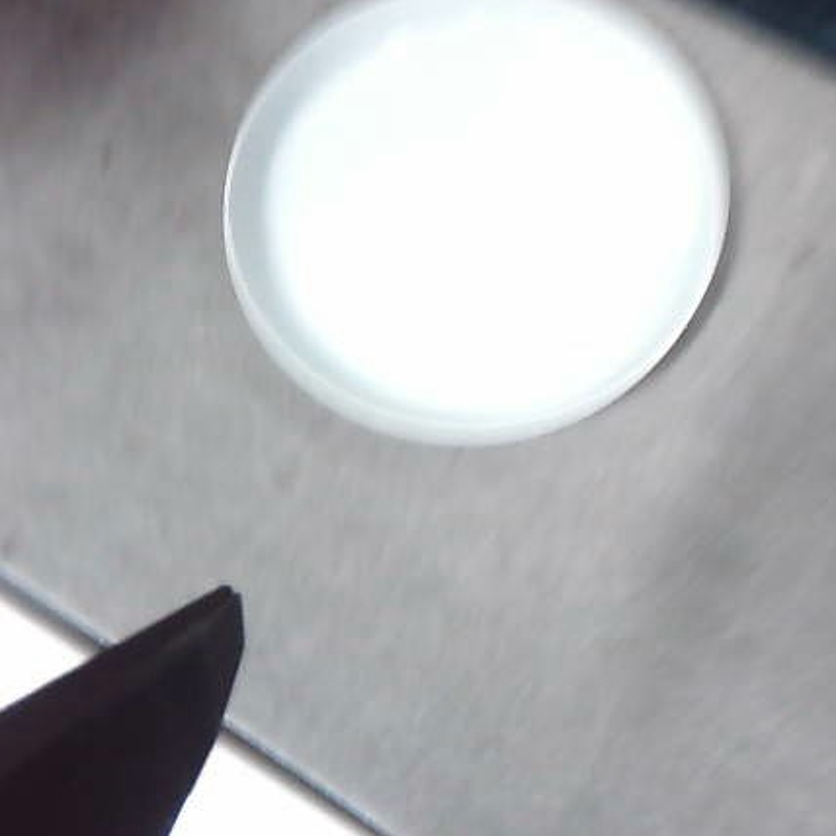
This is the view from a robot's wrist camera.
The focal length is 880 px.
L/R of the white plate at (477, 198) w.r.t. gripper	left
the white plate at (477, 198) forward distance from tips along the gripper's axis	24.5 cm
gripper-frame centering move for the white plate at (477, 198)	2.7 cm left, 2.2 cm up
